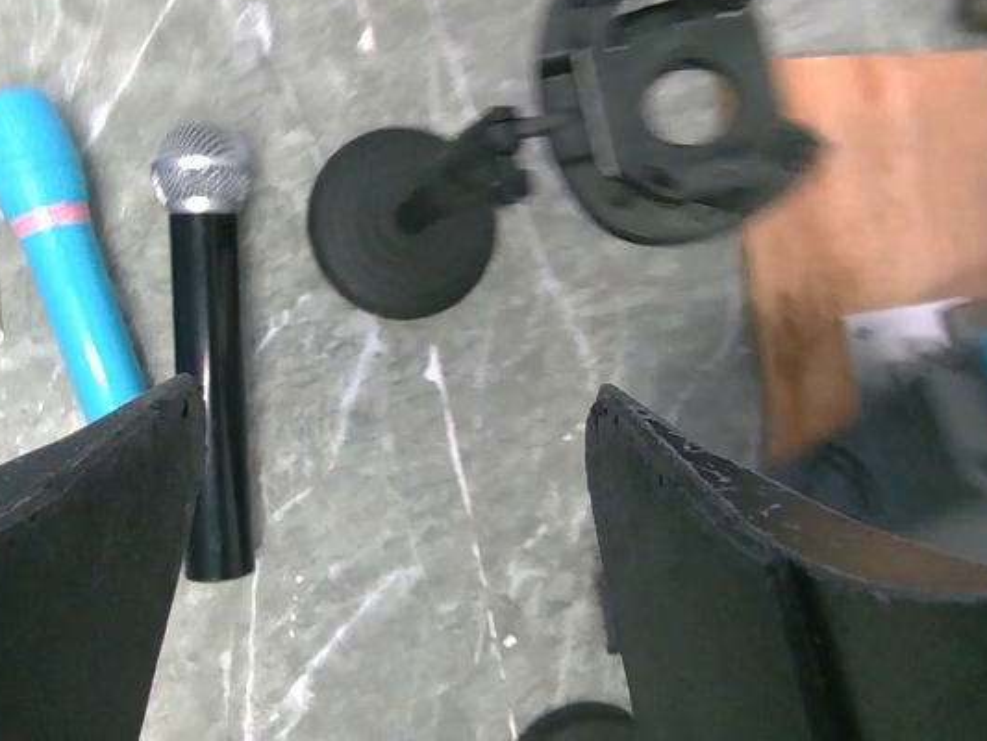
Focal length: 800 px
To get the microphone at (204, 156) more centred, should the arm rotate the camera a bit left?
Yes.
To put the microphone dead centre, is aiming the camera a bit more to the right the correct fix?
No.
